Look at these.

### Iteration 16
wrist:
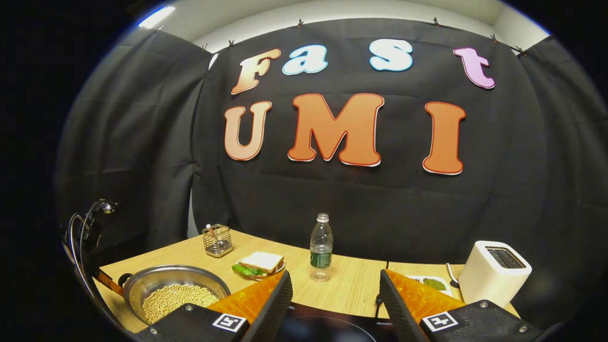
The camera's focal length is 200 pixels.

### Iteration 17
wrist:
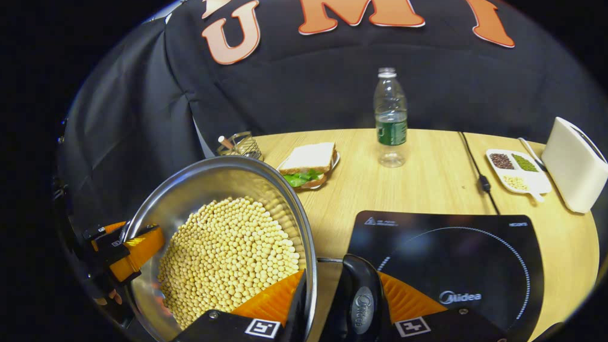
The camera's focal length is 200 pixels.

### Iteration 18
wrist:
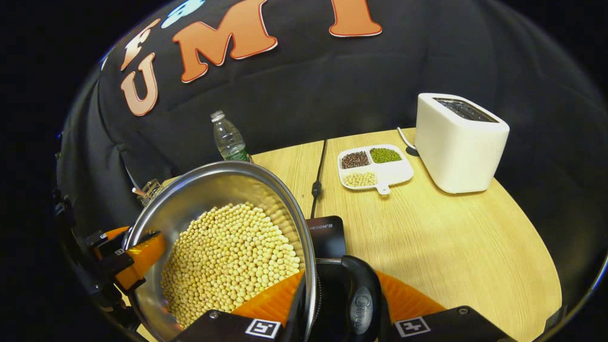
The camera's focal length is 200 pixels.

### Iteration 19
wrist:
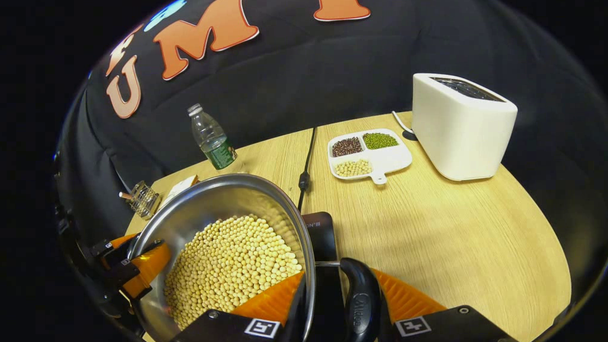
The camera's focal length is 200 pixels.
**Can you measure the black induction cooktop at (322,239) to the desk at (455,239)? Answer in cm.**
I'd say 18.6 cm.

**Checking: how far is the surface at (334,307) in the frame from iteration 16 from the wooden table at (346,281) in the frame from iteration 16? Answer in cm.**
Approximately 13.3 cm.

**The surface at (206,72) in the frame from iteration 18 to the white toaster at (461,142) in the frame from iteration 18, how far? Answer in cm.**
Around 70.4 cm.

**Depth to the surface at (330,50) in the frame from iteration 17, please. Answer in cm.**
Roughly 44.2 cm.

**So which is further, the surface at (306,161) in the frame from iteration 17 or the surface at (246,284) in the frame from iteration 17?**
The surface at (306,161) in the frame from iteration 17 is the farther one.

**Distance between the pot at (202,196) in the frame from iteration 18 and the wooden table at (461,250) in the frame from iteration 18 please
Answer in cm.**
approx 38.2 cm

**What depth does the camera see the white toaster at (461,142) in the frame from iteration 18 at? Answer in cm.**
21.8 cm.

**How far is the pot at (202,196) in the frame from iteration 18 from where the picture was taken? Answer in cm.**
The pot at (202,196) in the frame from iteration 18 sits about 23.9 cm away.

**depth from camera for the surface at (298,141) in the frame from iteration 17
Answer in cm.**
It's 62.2 cm away.

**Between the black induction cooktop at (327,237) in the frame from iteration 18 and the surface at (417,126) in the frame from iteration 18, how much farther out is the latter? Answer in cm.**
That's about 15.2 cm.

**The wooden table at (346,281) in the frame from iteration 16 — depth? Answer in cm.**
That's 46.5 cm.

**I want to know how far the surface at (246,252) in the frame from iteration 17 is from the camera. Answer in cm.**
The surface at (246,252) in the frame from iteration 17 sits about 18.9 cm away.

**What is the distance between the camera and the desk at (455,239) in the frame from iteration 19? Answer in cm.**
About 18.7 cm.

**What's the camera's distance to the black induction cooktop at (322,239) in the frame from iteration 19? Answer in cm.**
It's 21.0 cm away.

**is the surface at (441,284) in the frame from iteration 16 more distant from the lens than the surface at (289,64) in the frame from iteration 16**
no

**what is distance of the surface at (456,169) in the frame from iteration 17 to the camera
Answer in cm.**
30.7 cm or so.

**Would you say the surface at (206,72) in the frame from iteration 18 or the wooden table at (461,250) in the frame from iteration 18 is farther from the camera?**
The surface at (206,72) in the frame from iteration 18 is deeper.

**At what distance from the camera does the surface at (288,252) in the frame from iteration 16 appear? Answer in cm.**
Somewhere near 68.4 cm.

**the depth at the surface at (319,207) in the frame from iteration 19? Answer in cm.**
31.6 cm, roughly.

